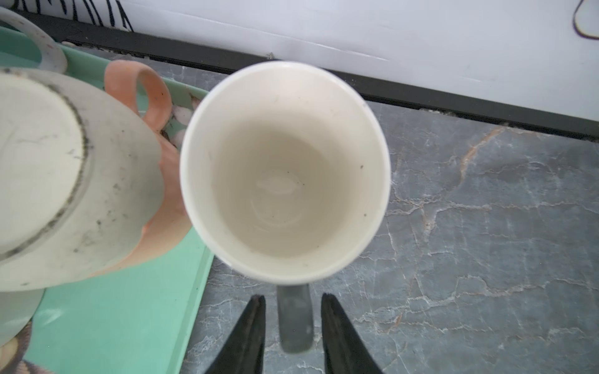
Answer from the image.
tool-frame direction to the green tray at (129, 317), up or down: down
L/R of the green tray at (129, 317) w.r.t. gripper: left
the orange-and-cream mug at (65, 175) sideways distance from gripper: 8 centimetres left
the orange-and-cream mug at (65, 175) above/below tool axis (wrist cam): 6 centimetres up
